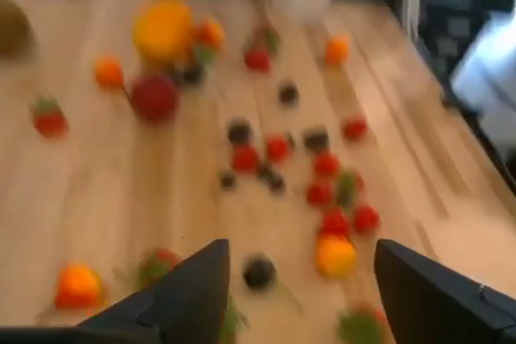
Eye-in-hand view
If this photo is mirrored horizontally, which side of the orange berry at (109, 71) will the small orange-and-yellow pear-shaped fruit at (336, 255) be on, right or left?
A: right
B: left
B
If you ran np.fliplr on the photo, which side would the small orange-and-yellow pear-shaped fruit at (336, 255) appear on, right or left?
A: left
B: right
A
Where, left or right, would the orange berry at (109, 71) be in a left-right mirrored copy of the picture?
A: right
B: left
A
